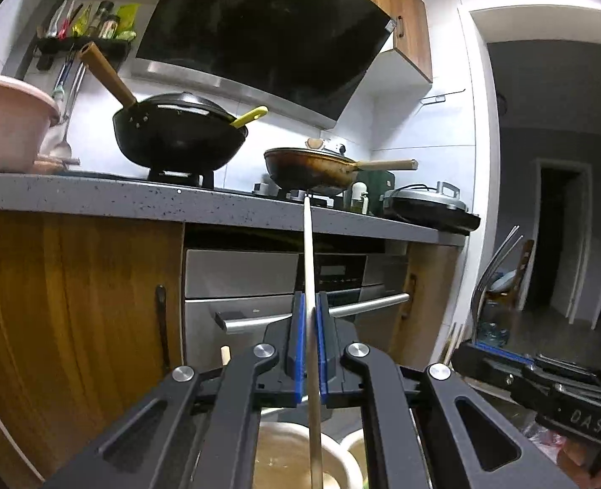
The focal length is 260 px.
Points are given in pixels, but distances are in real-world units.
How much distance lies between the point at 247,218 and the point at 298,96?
2.657 ft

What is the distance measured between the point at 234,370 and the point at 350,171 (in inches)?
29.15

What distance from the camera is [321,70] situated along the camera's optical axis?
875 mm

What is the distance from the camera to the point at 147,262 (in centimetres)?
31.2

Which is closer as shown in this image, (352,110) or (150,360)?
(150,360)

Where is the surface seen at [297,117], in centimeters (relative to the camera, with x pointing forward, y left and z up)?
(102.4, 1.7, 54.7)

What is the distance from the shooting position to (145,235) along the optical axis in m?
0.306

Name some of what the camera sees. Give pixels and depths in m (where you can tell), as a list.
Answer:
- pink bowl (8, 126)
- lidded pan (433, 206): 0.736 m
- fork tines (496, 265)
- pale chopstick (308, 252)
- cream holder (340, 466)
- grey countertop (143, 204): 0.274 m

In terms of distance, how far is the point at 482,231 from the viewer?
863mm

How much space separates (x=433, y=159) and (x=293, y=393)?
48.92 inches

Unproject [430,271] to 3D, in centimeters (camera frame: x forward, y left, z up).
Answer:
(81.0, -44.8, -9.6)

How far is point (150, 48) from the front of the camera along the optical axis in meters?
0.556

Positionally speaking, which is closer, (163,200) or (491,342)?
(163,200)

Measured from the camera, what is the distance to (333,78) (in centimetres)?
91.8

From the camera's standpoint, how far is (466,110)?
0.875 m

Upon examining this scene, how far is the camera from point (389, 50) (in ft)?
2.725

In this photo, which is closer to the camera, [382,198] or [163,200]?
[163,200]

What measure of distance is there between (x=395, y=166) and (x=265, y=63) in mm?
618
